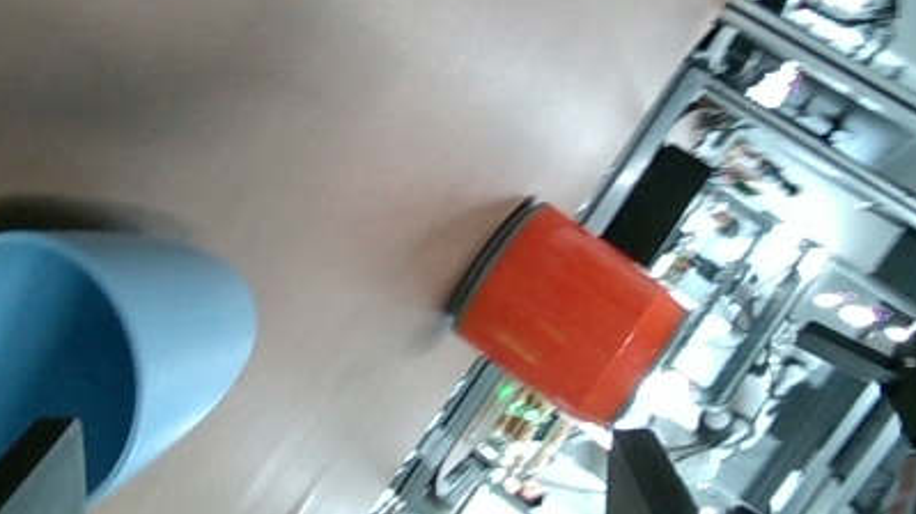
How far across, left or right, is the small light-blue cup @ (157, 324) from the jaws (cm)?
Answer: 6.3 centimeters left
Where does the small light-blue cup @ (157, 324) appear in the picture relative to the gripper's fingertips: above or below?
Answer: above
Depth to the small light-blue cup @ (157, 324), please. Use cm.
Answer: 26.4 centimeters
